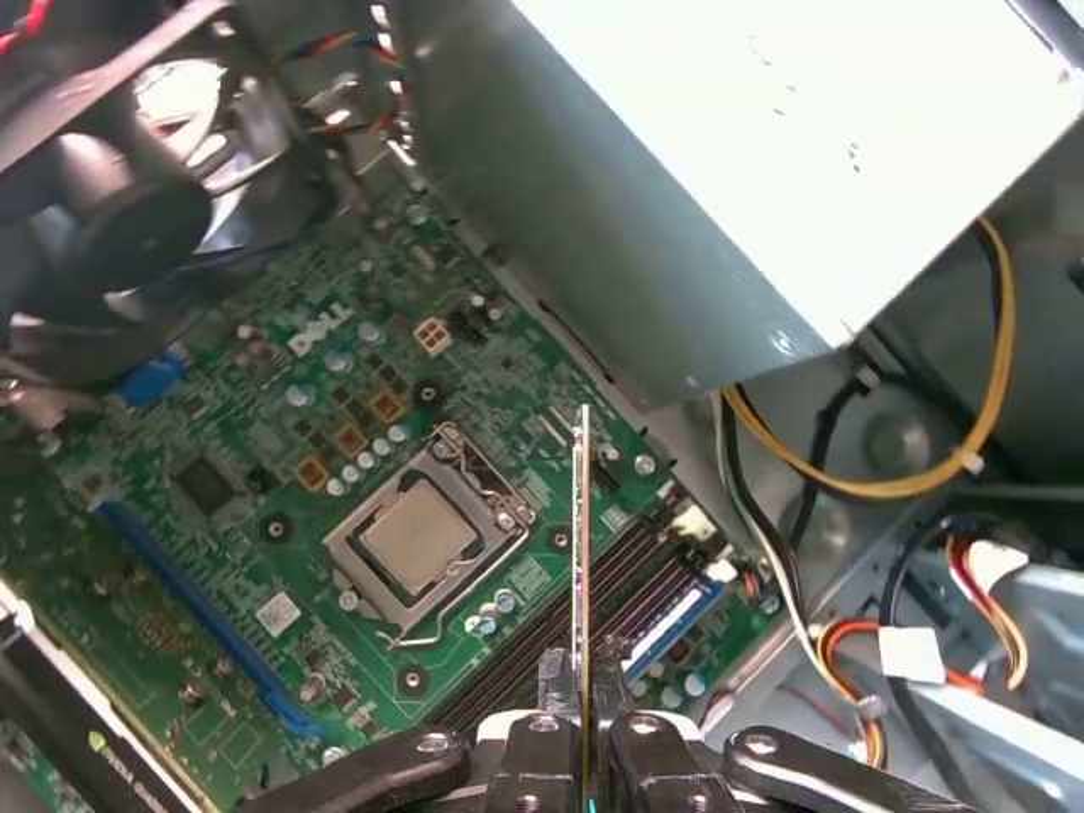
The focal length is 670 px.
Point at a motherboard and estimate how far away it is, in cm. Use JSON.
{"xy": [295, 549], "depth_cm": 24.8}
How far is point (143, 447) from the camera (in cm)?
24.6
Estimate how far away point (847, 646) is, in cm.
23.4
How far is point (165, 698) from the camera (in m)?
0.19
